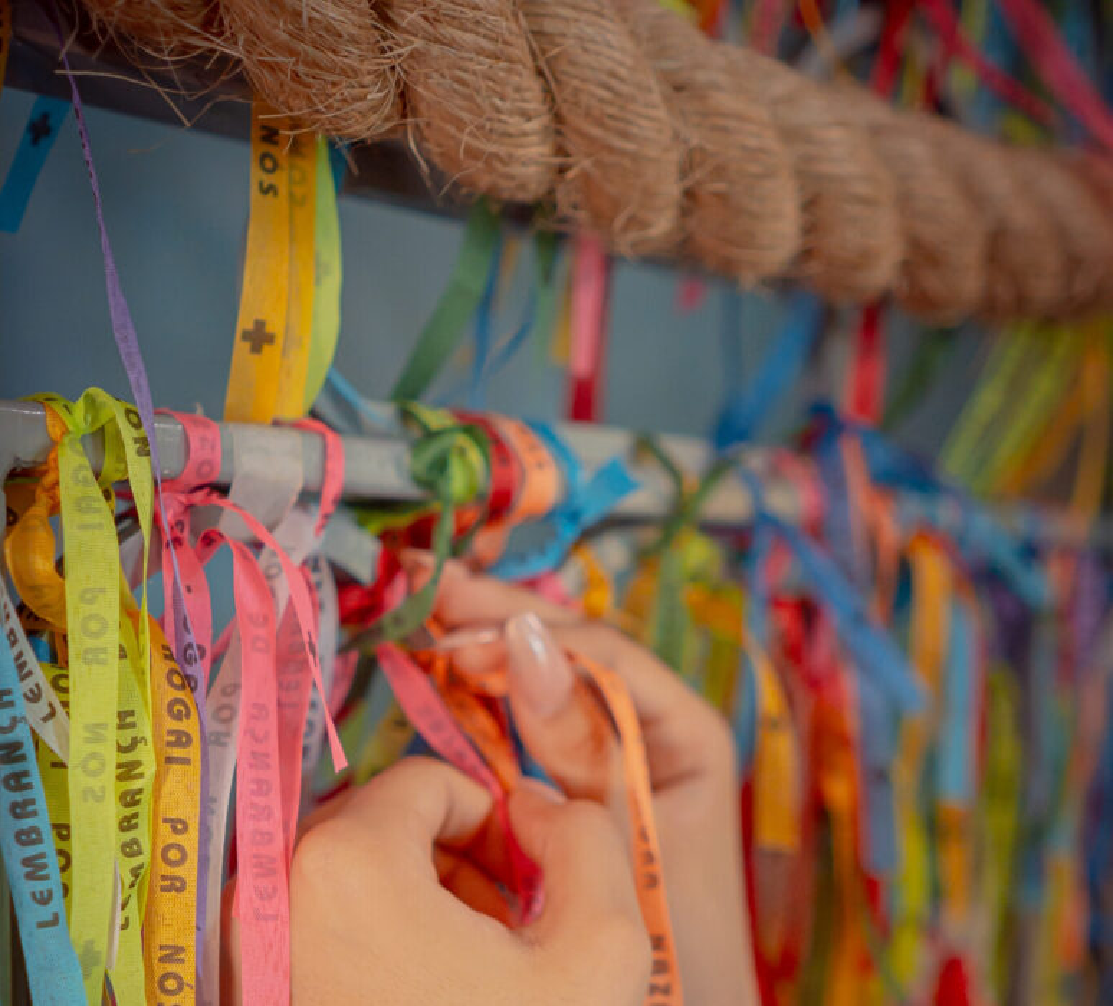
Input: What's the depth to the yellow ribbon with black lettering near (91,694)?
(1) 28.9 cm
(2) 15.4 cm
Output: 1
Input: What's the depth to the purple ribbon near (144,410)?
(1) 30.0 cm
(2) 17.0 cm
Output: 1
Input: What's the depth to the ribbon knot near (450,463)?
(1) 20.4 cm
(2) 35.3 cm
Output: 2
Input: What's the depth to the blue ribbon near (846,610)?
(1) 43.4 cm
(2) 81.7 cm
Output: 1
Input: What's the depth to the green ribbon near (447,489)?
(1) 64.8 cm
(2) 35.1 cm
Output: 2
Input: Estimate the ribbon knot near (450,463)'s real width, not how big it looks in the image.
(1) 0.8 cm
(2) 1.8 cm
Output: 2
